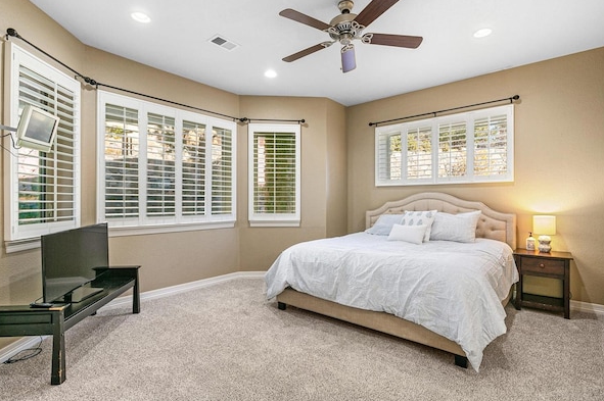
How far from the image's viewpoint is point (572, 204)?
355 cm

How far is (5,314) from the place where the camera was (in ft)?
6.97

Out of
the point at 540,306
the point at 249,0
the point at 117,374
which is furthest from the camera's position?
the point at 540,306

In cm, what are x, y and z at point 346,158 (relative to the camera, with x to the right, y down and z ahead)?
(84, -77, 570)

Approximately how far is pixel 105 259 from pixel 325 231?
3093 millimetres

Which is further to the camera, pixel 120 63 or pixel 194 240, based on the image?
pixel 194 240

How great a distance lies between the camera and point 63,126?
3203 millimetres

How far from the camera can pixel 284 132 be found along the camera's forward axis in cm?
518

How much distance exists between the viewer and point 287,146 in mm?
5188

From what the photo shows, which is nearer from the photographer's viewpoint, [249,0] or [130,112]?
[249,0]

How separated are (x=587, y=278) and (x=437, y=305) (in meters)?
2.49

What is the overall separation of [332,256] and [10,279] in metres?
2.75

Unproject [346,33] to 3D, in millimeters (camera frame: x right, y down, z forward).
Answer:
(388, -1436, 2658)

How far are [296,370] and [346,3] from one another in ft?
9.73

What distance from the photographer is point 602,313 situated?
129 inches

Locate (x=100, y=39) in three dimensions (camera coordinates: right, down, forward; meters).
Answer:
(-2.17, -1.74, 3.39)

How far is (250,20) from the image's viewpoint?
301cm

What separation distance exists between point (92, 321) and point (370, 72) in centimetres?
442

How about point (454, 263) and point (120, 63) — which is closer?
point (454, 263)

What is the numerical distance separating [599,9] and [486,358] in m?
3.21

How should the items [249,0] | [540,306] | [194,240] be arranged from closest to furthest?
1. [249,0]
2. [540,306]
3. [194,240]

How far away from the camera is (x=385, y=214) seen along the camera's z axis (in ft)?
15.5

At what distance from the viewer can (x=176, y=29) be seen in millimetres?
3171
